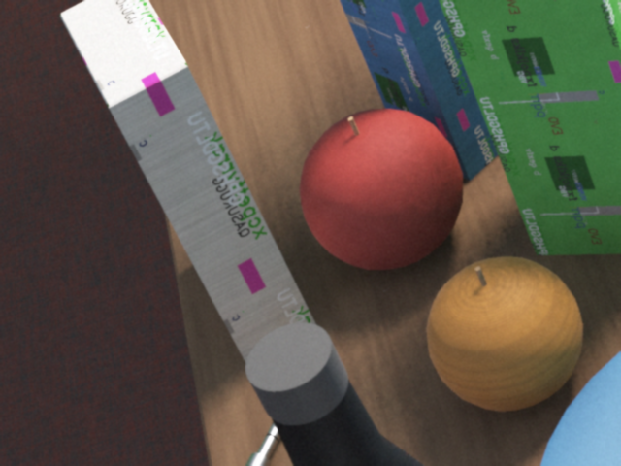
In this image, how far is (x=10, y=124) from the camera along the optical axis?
2698mm

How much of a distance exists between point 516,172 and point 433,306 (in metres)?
0.085

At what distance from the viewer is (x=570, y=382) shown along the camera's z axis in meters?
0.944

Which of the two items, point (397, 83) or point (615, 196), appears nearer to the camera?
point (615, 196)

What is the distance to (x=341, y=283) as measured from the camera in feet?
3.432

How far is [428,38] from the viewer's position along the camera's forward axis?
3.324 ft

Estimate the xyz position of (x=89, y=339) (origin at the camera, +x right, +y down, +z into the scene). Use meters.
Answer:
(-0.249, 0.120, 2.332)

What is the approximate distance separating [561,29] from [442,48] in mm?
130

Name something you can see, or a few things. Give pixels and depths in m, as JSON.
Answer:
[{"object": "box", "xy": [187, 165], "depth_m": 0.950}]

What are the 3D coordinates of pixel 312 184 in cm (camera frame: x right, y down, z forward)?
(0.1, -2.3, 100.8)

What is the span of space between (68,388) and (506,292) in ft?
4.688

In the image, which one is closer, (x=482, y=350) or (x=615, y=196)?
(x=482, y=350)

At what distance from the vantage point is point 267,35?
122.6 centimetres

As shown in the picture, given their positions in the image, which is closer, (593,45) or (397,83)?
(593,45)

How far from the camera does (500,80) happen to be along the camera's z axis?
3.059 ft

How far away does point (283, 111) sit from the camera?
3.829 ft

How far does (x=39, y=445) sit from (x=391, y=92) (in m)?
1.251

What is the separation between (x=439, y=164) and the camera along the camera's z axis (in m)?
1.001
